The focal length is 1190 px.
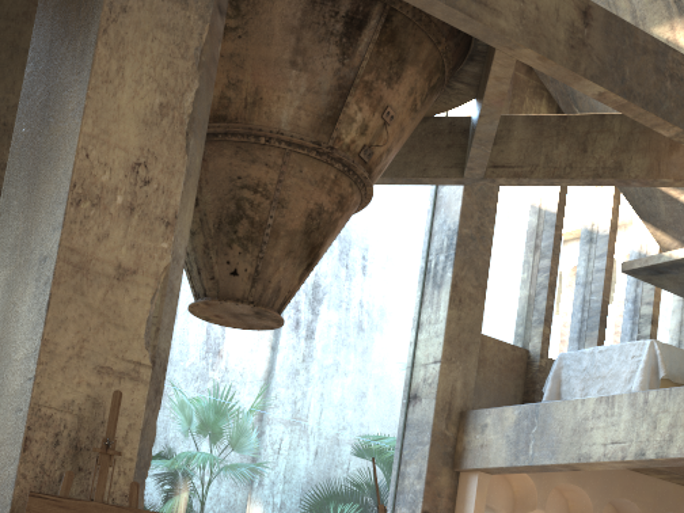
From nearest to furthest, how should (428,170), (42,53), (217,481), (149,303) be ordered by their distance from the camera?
(149,303) < (42,53) < (428,170) < (217,481)

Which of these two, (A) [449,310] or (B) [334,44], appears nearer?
(B) [334,44]

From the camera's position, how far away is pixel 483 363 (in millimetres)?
14780

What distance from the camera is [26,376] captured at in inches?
230

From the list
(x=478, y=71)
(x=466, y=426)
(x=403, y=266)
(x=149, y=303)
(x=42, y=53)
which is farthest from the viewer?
(x=403, y=266)

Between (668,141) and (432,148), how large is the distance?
2.19 m

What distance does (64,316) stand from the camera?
590 centimetres

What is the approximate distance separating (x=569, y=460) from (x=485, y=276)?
3.00m

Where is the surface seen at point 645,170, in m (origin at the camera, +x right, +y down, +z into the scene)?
(2.77, -0.76, 11.55)

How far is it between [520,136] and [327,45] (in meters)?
3.06

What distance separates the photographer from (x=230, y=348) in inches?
2153

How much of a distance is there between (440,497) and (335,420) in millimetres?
41634

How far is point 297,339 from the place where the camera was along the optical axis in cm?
5692

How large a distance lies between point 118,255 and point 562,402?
25.8 ft

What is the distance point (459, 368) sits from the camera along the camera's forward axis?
1439cm

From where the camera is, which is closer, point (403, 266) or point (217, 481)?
point (217, 481)

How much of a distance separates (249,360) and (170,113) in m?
49.3

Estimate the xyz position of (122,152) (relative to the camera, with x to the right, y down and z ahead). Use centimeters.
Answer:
(-114, -54, 628)

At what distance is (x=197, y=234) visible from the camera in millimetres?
9842

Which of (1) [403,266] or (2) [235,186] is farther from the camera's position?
(1) [403,266]

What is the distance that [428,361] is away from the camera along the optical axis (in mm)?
14431

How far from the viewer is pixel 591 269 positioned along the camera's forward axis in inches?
639

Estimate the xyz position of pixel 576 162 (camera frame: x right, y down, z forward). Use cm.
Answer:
(218, -85, 1175)
